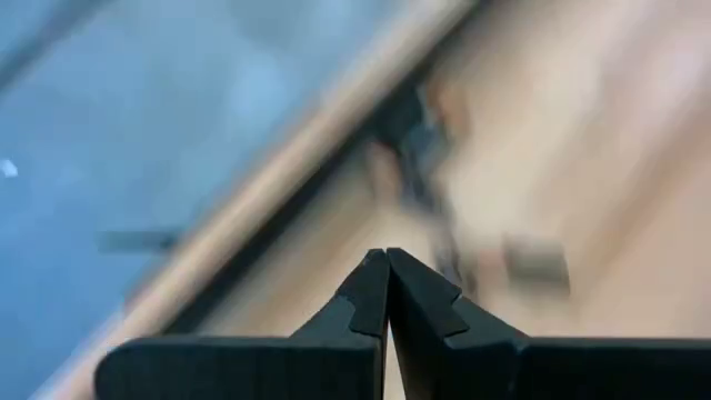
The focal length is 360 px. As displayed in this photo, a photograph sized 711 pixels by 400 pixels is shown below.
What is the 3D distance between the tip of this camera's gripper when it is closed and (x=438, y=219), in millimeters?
99

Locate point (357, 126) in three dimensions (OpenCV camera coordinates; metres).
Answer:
(0.000, -0.043, 0.201)

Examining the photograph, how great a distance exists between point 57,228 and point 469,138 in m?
0.951

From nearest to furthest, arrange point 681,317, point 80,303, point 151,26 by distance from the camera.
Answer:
point 681,317
point 80,303
point 151,26

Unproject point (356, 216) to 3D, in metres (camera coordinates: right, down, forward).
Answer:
(-0.001, 0.007, 0.204)

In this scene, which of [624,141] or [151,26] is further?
[151,26]

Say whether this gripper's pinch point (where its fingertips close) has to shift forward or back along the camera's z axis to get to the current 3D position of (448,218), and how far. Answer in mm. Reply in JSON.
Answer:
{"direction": "forward", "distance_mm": 92}

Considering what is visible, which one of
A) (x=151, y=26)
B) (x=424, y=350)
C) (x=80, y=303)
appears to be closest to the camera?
(x=424, y=350)

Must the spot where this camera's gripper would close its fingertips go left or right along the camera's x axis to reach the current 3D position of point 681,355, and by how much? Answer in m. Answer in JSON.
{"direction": "right", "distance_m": 0.022}

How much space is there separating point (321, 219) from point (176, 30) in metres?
0.875

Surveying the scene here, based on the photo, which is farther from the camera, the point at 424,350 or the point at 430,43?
the point at 430,43

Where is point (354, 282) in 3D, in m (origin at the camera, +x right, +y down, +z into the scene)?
(-0.001, 0.018, 0.079)

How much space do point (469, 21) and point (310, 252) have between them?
0.167 meters

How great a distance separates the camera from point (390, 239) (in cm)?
20.1

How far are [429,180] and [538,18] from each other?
126 mm

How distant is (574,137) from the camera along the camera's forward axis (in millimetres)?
208

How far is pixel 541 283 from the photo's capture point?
0.193 m

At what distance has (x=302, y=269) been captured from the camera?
0.200 meters

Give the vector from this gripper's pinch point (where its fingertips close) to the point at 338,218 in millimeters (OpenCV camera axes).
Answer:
(-21, -11, 95)

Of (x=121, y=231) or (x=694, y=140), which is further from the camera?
(x=121, y=231)

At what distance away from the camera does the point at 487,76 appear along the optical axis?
0.217 meters

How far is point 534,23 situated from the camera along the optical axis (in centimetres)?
22.2

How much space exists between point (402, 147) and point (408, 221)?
0.044 meters

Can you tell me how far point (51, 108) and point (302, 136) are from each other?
3.140ft

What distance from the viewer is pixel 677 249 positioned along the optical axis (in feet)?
0.633

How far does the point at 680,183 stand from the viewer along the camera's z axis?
0.655ft

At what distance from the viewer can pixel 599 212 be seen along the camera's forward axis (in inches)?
7.82
